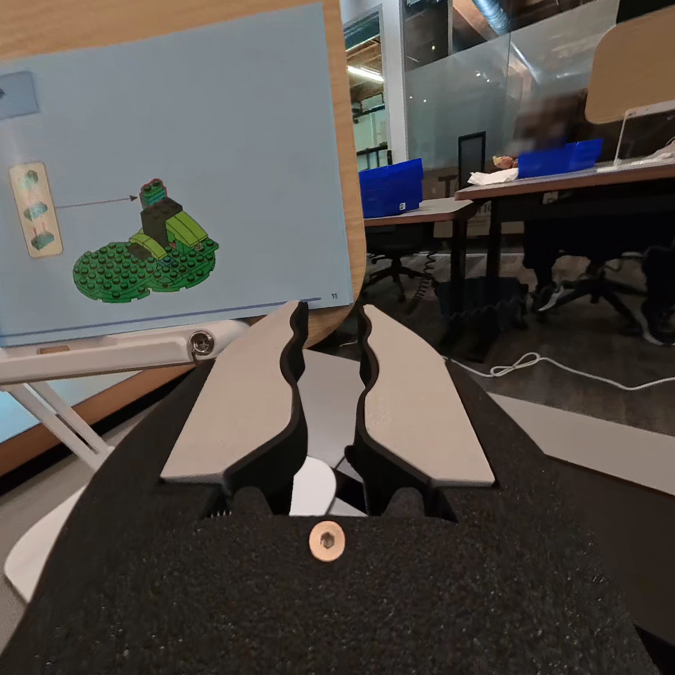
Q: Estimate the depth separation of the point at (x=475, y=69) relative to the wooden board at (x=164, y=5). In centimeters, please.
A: 259.2 cm
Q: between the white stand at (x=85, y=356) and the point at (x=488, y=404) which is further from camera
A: the white stand at (x=85, y=356)
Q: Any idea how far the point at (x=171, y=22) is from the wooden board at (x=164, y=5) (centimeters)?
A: 0.7 cm
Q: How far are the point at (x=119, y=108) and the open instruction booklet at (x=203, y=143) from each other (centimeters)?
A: 4.2 cm
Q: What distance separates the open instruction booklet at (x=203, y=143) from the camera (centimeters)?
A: 13.9 cm
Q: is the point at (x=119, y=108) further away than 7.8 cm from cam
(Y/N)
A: Y
